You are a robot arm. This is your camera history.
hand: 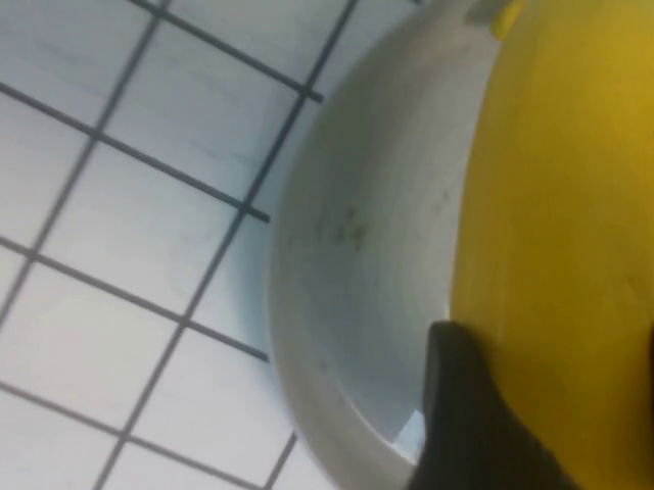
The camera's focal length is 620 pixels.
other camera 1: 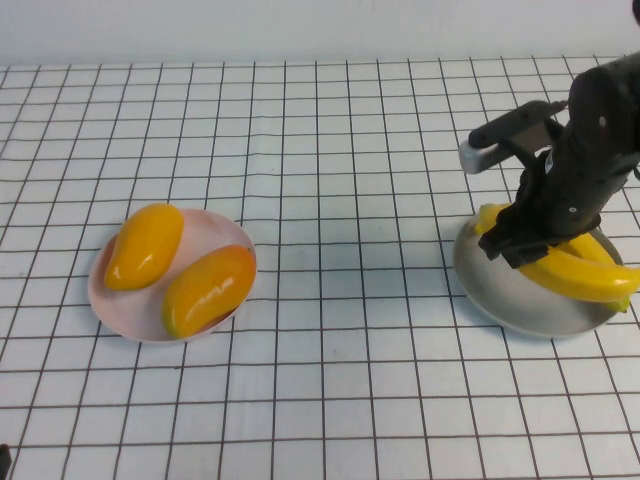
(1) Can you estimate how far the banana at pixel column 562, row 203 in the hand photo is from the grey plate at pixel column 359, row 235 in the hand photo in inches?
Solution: 3.8 in
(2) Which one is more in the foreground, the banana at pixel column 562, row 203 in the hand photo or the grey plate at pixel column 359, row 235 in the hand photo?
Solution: The banana
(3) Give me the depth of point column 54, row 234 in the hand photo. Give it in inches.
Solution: 7.5 in
